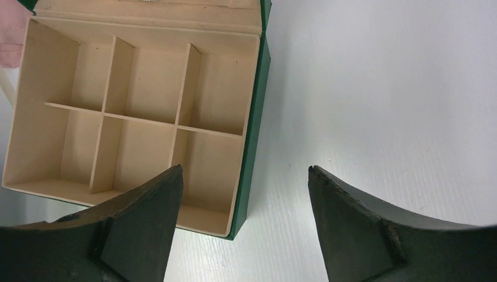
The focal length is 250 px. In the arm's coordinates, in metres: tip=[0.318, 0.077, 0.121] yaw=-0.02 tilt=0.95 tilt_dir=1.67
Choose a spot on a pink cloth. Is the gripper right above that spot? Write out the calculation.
Pink cloth: at (14, 14)
Spot straight below the gripper: (263, 164)
Gap right in the image: about -0.236 m
Gap up in the image: about 0.144 m
Image right, in the arm's axes = (cos(yaw), sin(yaw)) = (cos(-0.02), sin(-0.02)) = (1.000, -0.020)
Image up, in the arm's axes = (-sin(yaw), cos(yaw)) = (0.020, 1.000)
Move = gap right * image right + gap up * image up = -0.236 * (1.000, -0.020) + 0.144 * (0.020, 1.000) = (-0.233, 0.149) m
Target = tip + move = (0.318, 0.077) + (-0.233, 0.149) = (0.085, 0.226) m
Length of the move = sqrt((-0.233)^2 + 0.149^2) = 0.277 m
Lined up (within 0.02 m)? 0.277 >= 0.02, so no
